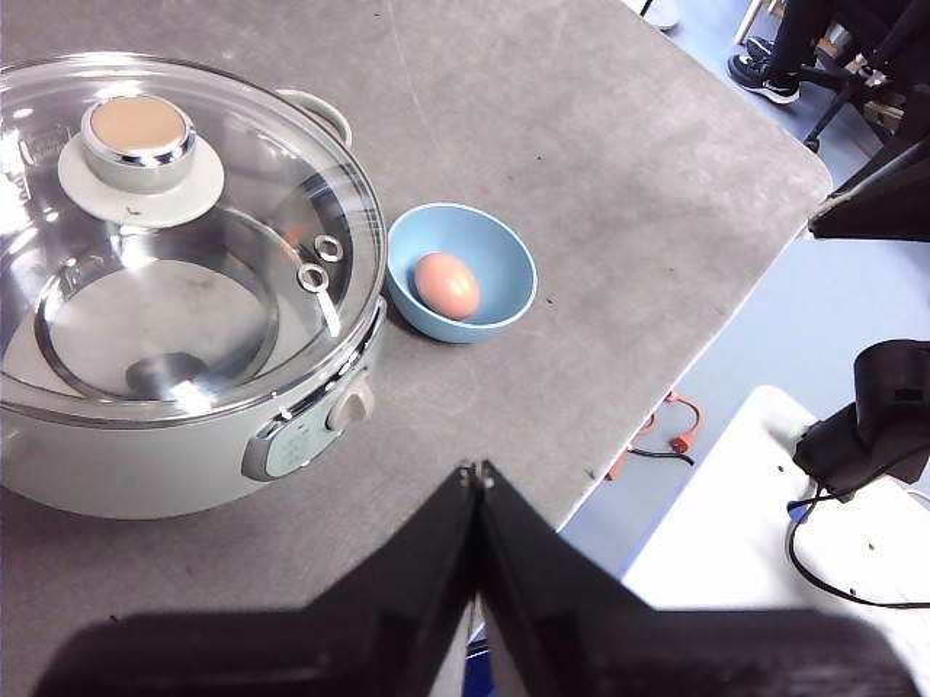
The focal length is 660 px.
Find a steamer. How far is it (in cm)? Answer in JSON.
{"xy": [176, 436], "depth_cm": 29.8}
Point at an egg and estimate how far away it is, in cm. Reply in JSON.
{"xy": [448, 285], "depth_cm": 49.9}
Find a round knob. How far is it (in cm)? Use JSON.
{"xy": [138, 135], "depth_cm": 29.0}
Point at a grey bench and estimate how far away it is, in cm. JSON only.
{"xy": [611, 160], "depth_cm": 71.1}
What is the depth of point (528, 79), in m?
0.746
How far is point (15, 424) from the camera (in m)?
0.283
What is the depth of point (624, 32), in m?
0.869
